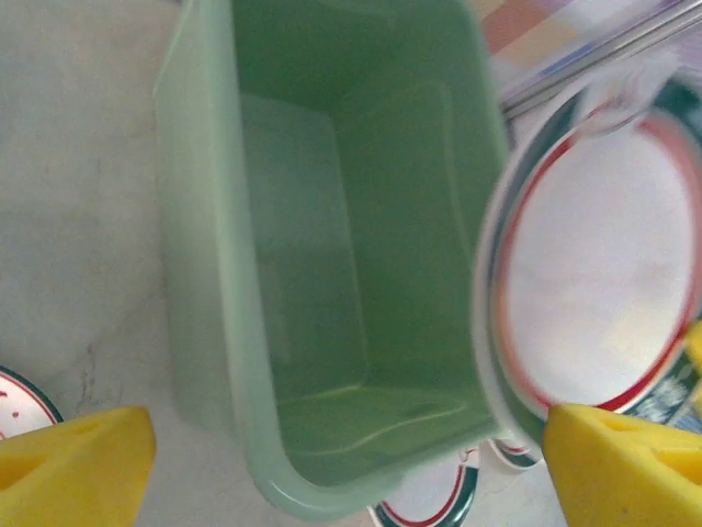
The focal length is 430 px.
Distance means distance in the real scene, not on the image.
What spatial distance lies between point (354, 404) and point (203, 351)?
153 millimetres

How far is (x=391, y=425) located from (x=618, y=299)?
0.159m

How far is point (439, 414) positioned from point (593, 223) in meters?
0.173

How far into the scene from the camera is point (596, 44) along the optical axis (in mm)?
662

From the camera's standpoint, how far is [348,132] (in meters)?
0.482

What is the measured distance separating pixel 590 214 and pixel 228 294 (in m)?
0.165

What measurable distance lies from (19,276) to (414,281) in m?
0.313

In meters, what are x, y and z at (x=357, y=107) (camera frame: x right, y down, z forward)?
(0.013, -0.170, 0.464)

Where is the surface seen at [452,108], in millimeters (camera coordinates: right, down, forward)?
(96, -140, 383)

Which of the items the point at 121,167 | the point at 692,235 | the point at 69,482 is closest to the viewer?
the point at 69,482

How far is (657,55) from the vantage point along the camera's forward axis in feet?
2.087

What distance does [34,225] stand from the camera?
303mm

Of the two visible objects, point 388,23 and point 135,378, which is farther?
point 388,23

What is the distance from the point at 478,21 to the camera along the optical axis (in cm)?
37.3

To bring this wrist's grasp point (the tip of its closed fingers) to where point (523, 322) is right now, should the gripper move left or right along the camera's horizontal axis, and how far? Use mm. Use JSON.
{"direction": "right", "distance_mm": 75}

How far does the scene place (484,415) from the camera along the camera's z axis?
11.62 inches

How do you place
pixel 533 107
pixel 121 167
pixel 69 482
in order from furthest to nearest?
pixel 533 107, pixel 121 167, pixel 69 482

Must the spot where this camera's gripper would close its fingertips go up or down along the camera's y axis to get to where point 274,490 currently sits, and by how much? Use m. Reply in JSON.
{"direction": "down", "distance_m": 0.058}

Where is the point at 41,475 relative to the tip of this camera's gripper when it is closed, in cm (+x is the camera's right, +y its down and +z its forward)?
(-4.5, -0.4, -3.0)

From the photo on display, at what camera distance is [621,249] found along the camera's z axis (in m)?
0.209

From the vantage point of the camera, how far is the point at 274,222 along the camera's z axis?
1.389 feet

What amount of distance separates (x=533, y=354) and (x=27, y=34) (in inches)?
16.26

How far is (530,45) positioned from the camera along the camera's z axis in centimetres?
63.3

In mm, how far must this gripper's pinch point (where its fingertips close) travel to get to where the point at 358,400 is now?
306

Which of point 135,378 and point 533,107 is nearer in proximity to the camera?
point 135,378

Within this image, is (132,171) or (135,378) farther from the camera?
(132,171)

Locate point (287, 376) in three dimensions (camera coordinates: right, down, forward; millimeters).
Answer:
(-52, 102, 396)
